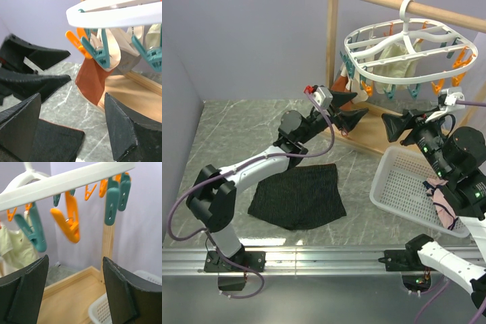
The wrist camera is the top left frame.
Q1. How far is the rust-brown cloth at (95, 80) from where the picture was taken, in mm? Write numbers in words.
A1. Four hundred sixty-five millimetres.

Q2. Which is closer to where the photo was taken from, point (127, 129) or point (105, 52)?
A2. Point (127, 129).

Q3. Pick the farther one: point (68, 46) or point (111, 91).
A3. Point (68, 46).

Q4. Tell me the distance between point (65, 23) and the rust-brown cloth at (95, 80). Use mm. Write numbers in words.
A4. Three hundred ninety-eight millimetres.

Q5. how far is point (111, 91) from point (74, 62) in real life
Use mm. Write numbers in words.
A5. Three hundred nine millimetres.

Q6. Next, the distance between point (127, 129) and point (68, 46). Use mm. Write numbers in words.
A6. Seven hundred eighty-three millimetres.

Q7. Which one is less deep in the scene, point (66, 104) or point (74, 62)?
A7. Point (66, 104).

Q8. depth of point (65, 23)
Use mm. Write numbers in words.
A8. Seven hundred twenty-two millimetres.

